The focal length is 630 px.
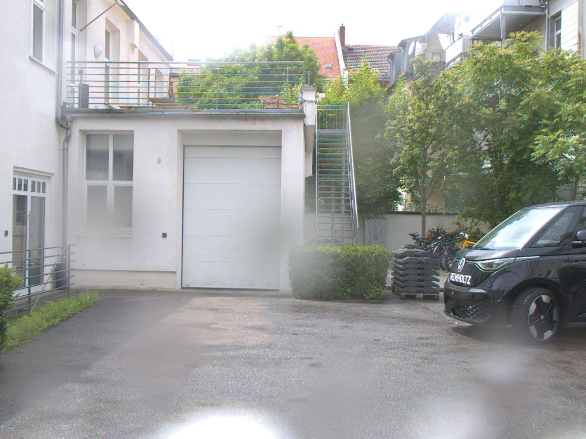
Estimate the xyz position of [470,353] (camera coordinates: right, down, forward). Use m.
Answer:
(2.09, 1.51, 7.51)

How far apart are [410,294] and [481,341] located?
16.5ft

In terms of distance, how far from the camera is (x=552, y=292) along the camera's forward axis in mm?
8511

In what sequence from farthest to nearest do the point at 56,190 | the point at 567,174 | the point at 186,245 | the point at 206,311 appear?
1. the point at 567,174
2. the point at 186,245
3. the point at 56,190
4. the point at 206,311

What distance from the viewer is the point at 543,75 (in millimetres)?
21989

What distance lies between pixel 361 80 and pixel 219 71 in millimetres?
12018

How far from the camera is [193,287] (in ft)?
50.7

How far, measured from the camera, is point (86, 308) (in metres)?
10.5

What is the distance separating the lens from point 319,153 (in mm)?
21796

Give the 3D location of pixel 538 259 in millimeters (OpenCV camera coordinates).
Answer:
(3252, 509, 8490)

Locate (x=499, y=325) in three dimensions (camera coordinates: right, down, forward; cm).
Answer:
(275, 134, 849)

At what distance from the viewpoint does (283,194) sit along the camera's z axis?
14.8 meters

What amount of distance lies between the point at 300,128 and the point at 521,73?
9936 mm

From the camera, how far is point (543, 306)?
8.48 metres

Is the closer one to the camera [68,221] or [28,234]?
[28,234]

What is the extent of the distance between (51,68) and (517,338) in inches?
450

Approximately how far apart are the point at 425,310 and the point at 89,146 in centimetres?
896

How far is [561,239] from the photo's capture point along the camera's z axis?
8.66 m

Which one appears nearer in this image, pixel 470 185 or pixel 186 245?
pixel 186 245

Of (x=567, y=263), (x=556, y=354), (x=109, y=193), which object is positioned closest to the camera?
(x=556, y=354)

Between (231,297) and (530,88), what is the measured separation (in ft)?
53.9

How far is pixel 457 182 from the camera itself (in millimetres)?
26354
